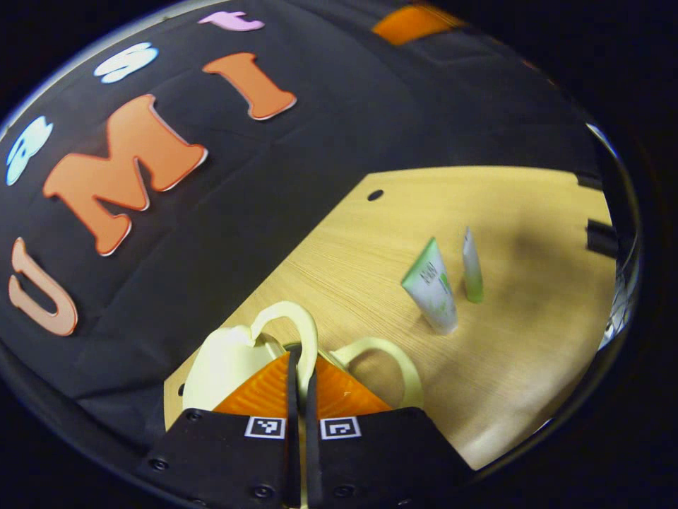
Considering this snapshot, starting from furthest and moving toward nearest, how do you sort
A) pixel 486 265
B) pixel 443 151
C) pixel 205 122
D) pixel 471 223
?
pixel 443 151 > pixel 205 122 > pixel 471 223 > pixel 486 265

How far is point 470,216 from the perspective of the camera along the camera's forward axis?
1.099ft

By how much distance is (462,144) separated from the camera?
57.4 cm

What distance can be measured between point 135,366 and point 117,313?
194 mm

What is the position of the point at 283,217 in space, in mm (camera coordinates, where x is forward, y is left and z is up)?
(633, 159, 124)

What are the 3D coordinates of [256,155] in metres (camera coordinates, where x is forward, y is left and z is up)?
(0.513, 0.207, 0.301)

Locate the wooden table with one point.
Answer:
(512,353)

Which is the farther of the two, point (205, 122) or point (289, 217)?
point (289, 217)

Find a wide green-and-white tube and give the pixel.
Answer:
(433, 287)

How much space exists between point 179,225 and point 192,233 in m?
0.043

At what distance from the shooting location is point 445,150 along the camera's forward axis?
618mm

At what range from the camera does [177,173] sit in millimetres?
396

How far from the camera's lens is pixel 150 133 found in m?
0.307

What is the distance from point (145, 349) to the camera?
415mm

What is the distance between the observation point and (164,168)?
1.214ft

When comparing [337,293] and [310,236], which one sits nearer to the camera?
[337,293]

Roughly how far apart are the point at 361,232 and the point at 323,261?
0.354 ft

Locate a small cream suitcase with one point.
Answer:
(222,361)

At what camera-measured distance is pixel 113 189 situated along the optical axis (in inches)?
11.54

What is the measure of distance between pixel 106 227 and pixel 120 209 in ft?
0.204
